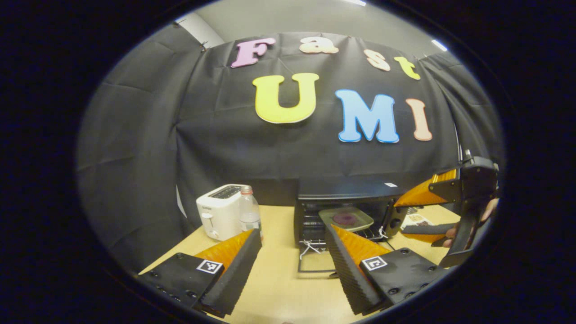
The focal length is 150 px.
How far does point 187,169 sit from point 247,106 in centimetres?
53.5

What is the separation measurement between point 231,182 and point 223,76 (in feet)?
2.48

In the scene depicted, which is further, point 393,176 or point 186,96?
point 186,96

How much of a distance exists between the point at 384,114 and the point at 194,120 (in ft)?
3.56

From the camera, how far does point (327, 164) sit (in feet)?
2.20

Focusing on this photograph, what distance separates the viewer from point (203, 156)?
2.307 feet

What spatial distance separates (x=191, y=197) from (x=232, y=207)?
1.816 feet

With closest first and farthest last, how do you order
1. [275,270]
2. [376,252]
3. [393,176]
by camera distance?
[376,252], [275,270], [393,176]

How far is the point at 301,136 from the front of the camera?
2.202 ft

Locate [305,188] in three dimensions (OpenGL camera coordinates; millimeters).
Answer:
(54, -78, -415)

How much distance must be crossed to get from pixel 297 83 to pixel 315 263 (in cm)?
88.0

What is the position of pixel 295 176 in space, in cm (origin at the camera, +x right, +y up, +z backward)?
(3.8, -6.2, -69.2)

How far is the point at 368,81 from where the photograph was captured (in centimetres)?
61.3

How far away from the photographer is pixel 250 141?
0.69 meters

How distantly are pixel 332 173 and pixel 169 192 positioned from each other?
885 mm

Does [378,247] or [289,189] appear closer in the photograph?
[378,247]

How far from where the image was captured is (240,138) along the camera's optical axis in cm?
68.6

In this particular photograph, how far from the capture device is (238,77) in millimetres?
671

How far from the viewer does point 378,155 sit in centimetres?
63.4

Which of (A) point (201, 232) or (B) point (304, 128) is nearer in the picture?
(A) point (201, 232)

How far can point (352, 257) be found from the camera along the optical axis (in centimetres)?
7.5

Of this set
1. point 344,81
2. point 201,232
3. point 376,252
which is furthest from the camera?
point 344,81

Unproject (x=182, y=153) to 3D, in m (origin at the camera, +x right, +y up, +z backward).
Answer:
(-0.614, 0.081, -0.681)
